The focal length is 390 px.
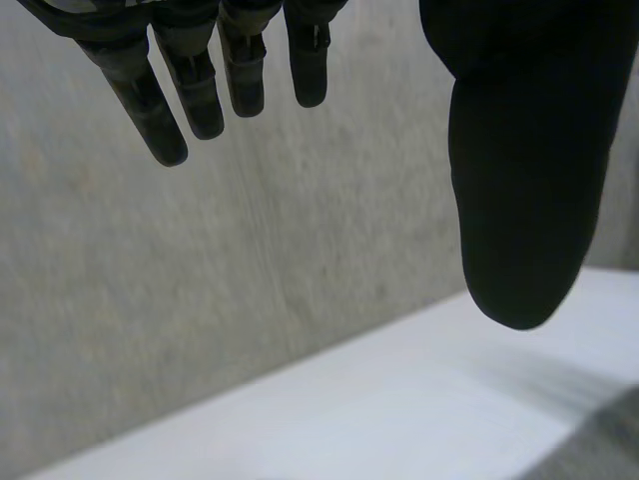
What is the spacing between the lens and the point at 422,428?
1.522 feet

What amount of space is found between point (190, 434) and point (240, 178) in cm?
41.0

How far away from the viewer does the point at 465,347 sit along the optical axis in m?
0.63

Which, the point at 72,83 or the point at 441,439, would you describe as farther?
the point at 72,83

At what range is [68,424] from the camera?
23.08 inches

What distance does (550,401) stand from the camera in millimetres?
454

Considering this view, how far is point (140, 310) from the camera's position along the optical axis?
2.036 ft

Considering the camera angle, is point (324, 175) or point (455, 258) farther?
point (455, 258)

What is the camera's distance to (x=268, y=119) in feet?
2.27

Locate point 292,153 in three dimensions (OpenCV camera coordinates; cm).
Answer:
(-5.1, -16.3, 71.2)

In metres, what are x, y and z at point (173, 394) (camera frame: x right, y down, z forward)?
(-0.244, 0.250, 0.646)

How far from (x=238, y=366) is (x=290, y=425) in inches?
7.33

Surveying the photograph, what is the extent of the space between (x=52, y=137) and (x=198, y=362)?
0.41 m

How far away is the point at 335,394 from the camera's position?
0.59 metres

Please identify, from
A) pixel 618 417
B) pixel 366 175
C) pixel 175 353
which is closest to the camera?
pixel 618 417

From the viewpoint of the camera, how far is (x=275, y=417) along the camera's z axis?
1.855ft

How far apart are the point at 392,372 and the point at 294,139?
434 mm

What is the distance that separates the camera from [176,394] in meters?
0.65

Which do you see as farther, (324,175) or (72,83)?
(324,175)

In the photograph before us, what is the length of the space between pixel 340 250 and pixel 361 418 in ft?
1.08

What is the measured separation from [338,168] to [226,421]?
47.7 cm

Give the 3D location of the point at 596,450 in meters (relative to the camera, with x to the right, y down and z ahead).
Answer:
(0.263, 0.197, 0.370)

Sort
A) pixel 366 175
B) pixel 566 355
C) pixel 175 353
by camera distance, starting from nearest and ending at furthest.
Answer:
pixel 566 355 → pixel 175 353 → pixel 366 175
